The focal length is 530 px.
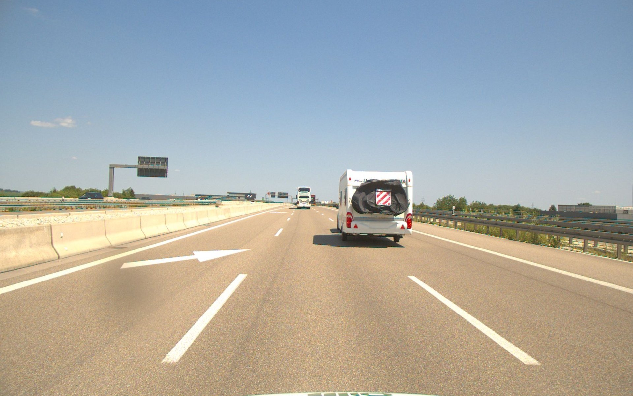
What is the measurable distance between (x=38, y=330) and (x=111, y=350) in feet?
4.59

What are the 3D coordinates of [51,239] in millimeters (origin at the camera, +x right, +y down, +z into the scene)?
(-6574, 1037, 12972)

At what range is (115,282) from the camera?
9.77 m

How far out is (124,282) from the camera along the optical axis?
972 centimetres

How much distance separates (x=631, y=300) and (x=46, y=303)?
356 inches

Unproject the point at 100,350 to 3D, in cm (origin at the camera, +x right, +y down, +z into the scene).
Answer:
(-223, 150, 536)

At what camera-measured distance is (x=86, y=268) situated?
37.7 feet

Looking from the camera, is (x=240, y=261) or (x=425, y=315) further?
(x=240, y=261)

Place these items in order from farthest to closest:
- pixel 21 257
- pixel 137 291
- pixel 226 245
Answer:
pixel 226 245
pixel 21 257
pixel 137 291

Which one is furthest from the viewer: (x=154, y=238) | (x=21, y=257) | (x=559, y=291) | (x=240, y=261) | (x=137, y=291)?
(x=154, y=238)

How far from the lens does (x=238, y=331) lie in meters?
6.25

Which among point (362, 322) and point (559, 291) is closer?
point (362, 322)

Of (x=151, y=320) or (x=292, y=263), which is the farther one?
(x=292, y=263)

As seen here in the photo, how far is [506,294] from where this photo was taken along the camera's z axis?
902 centimetres

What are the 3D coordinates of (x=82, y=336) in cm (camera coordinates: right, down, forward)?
(-266, 150, 590)

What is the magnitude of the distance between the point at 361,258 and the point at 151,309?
7.76m

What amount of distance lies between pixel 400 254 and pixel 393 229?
59.5 inches

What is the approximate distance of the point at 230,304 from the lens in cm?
773

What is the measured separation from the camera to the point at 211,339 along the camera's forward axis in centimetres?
582

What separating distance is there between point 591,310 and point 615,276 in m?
4.63

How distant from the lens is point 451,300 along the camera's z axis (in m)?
8.35

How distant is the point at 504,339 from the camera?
5.97m

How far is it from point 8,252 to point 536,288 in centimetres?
1054
